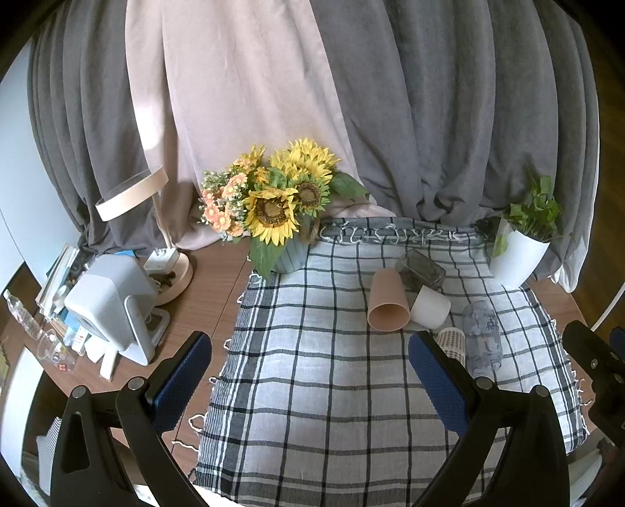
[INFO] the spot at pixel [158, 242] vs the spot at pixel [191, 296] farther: spot at pixel [158, 242]
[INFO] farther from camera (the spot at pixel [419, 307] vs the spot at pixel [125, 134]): spot at pixel [125, 134]
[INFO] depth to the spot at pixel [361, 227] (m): 0.61
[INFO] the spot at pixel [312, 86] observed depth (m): 0.38
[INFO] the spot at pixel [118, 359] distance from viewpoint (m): 0.38
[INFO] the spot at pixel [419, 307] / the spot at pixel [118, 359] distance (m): 0.64
